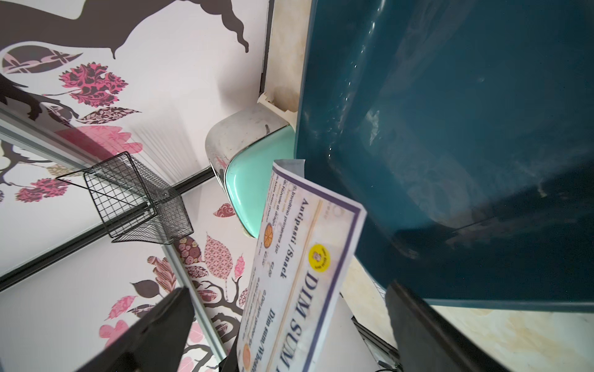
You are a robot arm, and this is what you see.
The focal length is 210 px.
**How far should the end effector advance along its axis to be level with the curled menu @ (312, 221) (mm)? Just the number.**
29

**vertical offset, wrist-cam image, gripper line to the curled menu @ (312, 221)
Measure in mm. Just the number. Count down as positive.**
-18

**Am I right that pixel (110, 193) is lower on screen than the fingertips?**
no

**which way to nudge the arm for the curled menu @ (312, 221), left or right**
right

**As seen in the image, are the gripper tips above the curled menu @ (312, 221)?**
no

